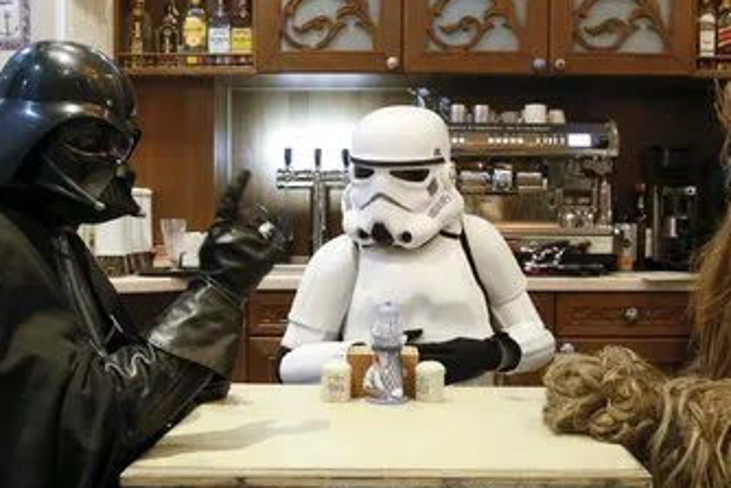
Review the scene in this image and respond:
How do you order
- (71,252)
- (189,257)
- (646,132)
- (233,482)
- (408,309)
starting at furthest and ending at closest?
(646,132) > (189,257) > (408,309) > (71,252) > (233,482)

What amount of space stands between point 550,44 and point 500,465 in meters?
2.79

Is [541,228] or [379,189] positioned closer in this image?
[379,189]

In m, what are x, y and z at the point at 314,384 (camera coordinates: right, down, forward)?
(-0.11, 0.29, 2.19)

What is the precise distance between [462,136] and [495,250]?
1.57 metres

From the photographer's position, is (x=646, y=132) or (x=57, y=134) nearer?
(x=57, y=134)

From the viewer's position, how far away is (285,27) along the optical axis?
3.87 metres

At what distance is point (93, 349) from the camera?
4.57ft

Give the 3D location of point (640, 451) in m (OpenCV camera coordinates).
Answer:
(0.37, 0.28, 1.41)

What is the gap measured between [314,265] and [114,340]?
756 mm

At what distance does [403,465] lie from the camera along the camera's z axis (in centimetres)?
134

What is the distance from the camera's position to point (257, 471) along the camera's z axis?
1.31 metres

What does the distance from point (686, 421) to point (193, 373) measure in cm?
65

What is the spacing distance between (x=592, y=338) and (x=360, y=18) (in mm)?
1399

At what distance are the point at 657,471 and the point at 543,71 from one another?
2706 millimetres

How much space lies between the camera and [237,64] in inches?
157

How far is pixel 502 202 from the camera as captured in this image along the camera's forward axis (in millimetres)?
3970

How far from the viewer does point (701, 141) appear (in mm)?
4335

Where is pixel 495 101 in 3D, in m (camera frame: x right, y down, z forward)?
(0.52, -0.56, 4.29)

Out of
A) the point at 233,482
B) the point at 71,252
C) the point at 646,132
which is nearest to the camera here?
the point at 233,482

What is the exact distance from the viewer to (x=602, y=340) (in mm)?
3703

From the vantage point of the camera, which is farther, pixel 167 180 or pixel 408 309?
pixel 167 180

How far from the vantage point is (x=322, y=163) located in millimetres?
4262
